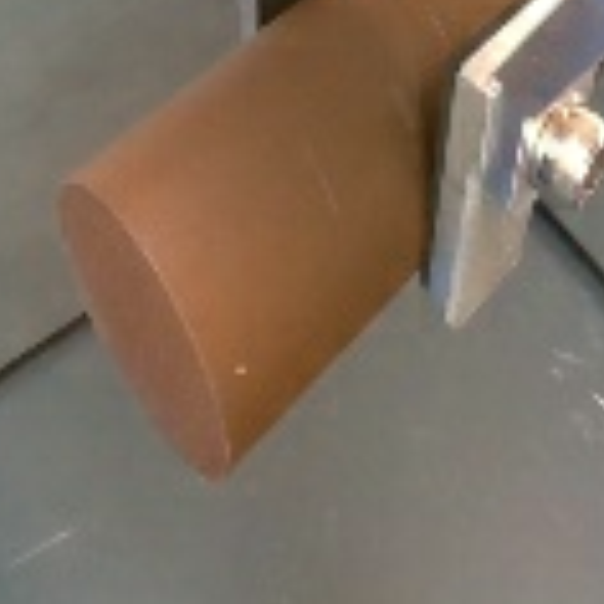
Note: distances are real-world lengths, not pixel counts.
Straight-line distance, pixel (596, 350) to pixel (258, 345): 31.8cm.
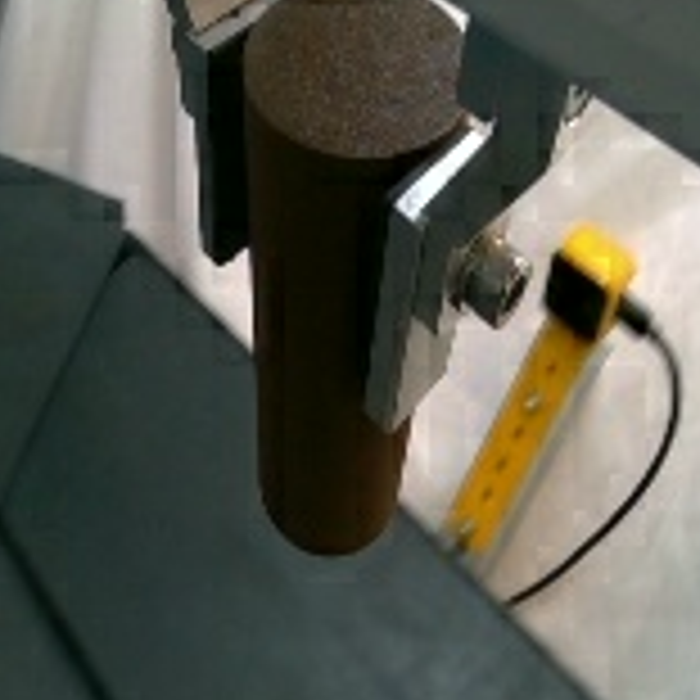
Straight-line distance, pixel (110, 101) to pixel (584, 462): 56.7cm.
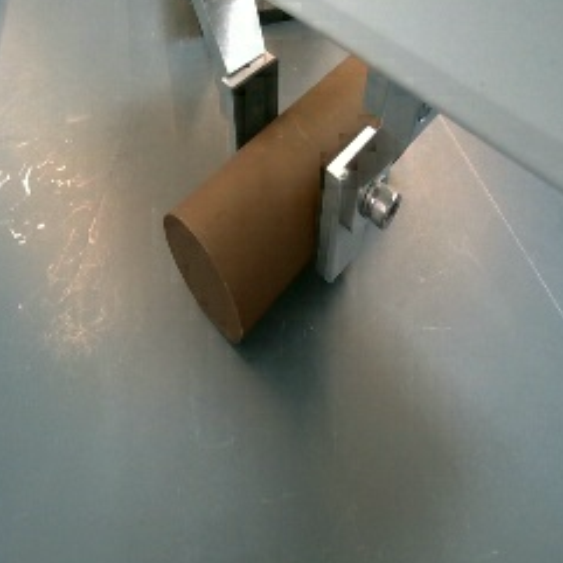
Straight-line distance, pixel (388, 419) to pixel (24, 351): 13.3cm.
